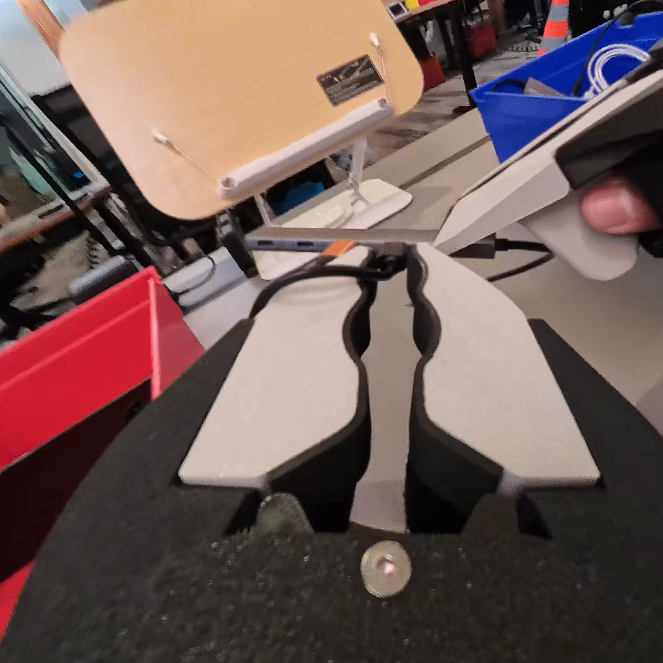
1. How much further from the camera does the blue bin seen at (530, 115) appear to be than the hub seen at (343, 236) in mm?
191 millimetres
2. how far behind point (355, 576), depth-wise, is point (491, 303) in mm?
41 millimetres
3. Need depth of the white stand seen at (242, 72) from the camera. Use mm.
435 millimetres
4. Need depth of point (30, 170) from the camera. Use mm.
4922 millimetres
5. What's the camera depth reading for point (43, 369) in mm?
417 millimetres
